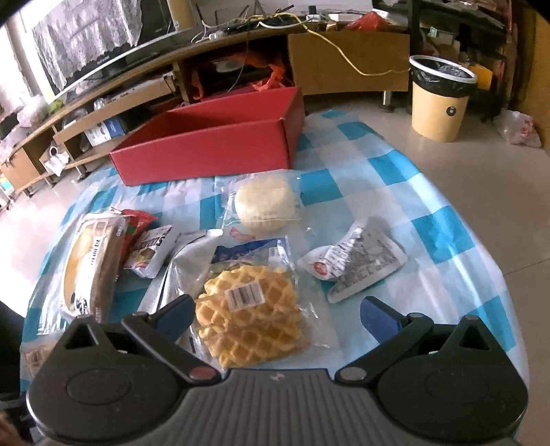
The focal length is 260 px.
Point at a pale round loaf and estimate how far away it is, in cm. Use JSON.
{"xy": [264, 202], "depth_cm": 23.4}
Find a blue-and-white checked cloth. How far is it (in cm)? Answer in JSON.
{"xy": [354, 175], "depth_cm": 29.5}
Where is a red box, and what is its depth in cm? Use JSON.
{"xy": [249, 132], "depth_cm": 27.2}
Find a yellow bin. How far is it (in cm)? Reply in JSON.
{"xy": [443, 85], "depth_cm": 56.2}
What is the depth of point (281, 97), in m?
0.385
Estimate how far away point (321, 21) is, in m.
0.627
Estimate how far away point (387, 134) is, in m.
0.800
